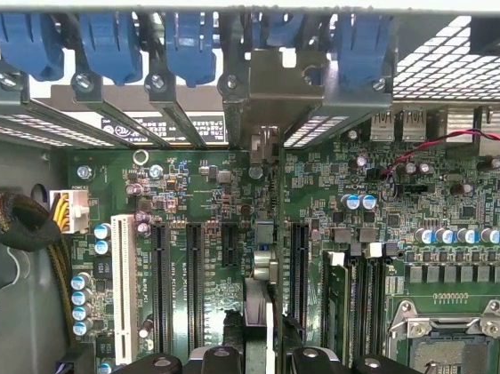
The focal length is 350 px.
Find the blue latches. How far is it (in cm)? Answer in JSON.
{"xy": [190, 40], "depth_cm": 8.2}
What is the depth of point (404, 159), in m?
0.202
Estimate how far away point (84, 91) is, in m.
0.096
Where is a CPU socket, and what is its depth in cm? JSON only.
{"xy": [449, 346], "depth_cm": 21.5}
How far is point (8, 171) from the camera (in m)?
0.162
